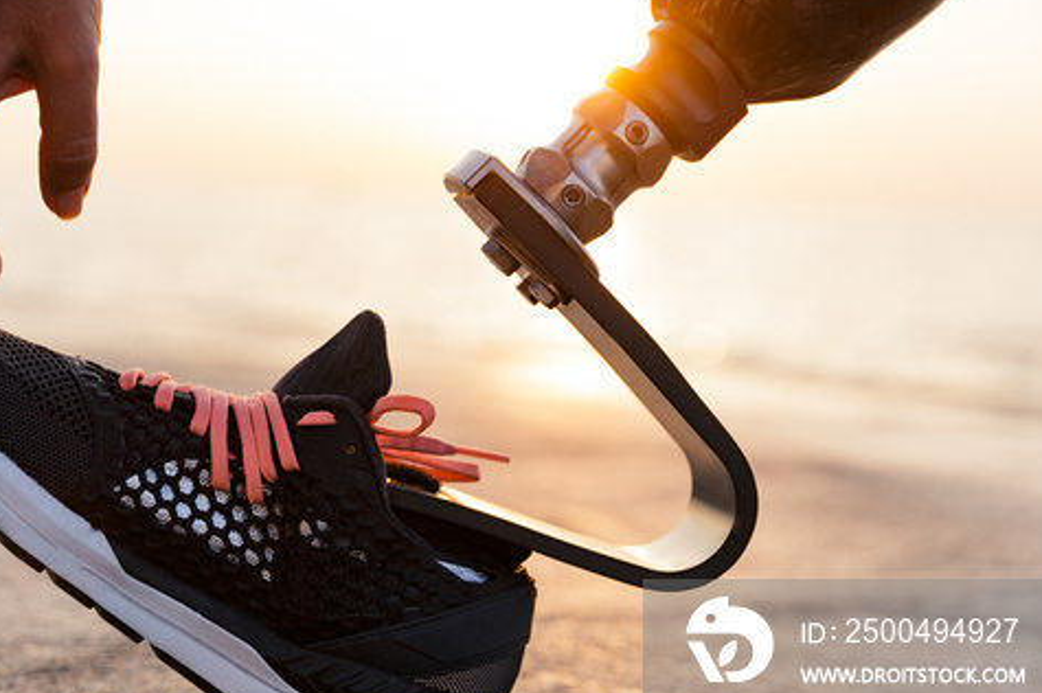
[INFO] camera depth of the shoe outsole (millimetres): 589
[INFO] 3D distance between the prosthetic leg near (x=573, y=288) and the shoe outsole near (x=145, y=615) (millimetres): 185
[INFO] the prosthetic leg depth (from camera) (millimetres): 596
